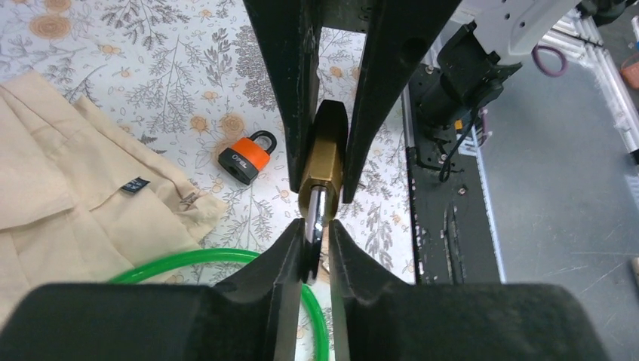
- depth reading for the cloth @ column 68, row 188: 276 mm.
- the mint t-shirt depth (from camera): Can't see any mint t-shirt.
